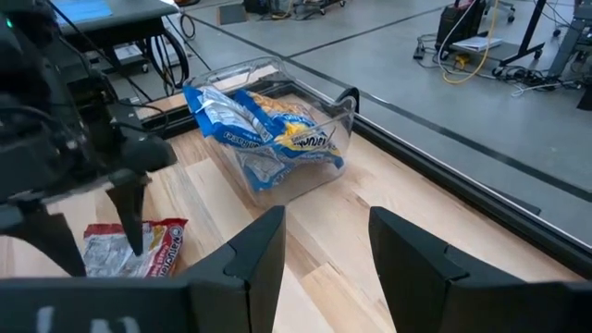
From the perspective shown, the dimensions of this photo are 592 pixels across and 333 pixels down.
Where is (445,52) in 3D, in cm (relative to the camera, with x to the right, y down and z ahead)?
(136.5, -110.3, 279.2)

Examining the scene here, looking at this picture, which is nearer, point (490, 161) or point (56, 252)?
point (56, 252)

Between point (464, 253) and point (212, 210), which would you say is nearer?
point (464, 253)

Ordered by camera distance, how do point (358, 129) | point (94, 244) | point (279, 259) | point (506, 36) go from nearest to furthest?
point (279, 259) < point (94, 244) < point (358, 129) < point (506, 36)

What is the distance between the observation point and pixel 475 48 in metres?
2.541

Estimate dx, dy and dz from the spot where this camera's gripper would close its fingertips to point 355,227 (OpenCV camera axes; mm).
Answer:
(56, 48, 245)

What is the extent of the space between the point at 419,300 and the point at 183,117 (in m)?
0.567

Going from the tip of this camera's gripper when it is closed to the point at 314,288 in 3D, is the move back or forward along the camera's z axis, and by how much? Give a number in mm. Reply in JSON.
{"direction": "forward", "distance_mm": 189}

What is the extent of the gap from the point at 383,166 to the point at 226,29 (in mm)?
4578

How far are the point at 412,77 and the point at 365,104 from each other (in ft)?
2.175

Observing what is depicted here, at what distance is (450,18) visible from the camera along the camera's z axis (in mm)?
2636

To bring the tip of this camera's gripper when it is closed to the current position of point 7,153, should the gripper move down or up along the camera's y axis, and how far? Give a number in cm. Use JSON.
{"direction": "up", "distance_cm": 3.0}

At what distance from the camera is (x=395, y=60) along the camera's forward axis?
9.711ft

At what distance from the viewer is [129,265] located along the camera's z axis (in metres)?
0.318

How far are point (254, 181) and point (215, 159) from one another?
10.8 cm

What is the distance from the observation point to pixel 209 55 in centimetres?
345.2

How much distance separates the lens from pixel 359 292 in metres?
0.291

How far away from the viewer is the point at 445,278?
0.059 m

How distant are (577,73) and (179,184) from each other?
10.046 feet

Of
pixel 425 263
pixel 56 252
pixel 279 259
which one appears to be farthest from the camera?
pixel 56 252

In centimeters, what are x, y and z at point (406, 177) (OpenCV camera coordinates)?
(14.8, 0.9, 41.5)

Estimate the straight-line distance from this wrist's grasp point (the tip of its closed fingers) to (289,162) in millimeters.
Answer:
252

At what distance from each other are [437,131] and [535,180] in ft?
1.995

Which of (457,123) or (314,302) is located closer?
(314,302)

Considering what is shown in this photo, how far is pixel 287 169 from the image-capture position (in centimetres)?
41.3

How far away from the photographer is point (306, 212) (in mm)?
378

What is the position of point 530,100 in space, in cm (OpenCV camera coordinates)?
(170.9, -51.9, 220.4)
